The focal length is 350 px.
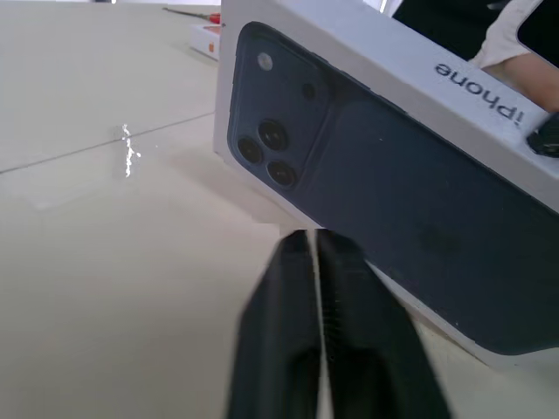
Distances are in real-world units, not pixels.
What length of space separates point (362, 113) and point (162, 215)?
12.3 centimetres

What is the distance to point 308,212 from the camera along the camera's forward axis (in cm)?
17.2

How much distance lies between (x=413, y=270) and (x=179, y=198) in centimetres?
13.5

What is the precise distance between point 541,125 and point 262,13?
10.1 cm

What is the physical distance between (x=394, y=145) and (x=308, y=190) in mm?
49

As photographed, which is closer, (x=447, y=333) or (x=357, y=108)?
(x=357, y=108)

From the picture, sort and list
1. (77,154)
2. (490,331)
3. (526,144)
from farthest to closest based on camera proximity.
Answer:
(77,154) → (490,331) → (526,144)

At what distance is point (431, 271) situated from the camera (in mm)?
143

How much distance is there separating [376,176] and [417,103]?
1.25 inches

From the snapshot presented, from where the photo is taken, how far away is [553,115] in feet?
0.36

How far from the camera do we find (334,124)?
134 millimetres

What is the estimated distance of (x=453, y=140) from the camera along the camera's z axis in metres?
0.11

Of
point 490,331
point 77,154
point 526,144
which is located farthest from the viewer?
point 77,154

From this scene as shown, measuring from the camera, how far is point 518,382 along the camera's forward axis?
0.15 meters

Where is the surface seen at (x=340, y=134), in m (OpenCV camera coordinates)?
(0.024, -0.031, 0.135)

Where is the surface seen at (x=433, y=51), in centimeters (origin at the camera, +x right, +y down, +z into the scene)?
(5.3, -5.7, 11.8)

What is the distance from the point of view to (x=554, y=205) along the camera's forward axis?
0.341 feet

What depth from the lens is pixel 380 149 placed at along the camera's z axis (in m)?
0.13

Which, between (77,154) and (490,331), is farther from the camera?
(77,154)

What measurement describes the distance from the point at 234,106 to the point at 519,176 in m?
0.12

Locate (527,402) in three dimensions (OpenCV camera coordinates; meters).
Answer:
(0.106, 0.080, 0.146)

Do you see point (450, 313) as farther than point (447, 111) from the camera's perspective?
Yes

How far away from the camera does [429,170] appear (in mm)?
122
